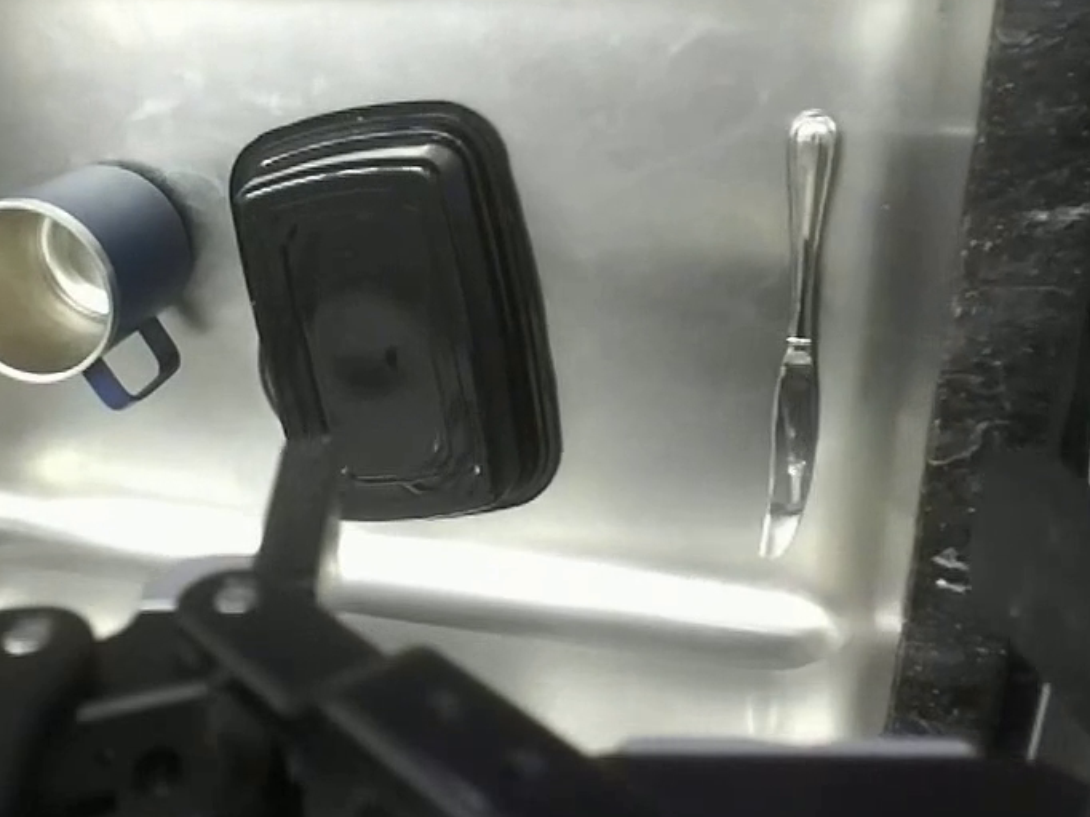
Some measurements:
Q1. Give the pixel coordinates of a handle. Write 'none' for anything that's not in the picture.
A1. (x=167, y=368)

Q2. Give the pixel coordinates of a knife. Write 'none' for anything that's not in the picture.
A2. (x=799, y=339)

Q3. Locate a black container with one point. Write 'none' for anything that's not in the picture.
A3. (x=401, y=312)

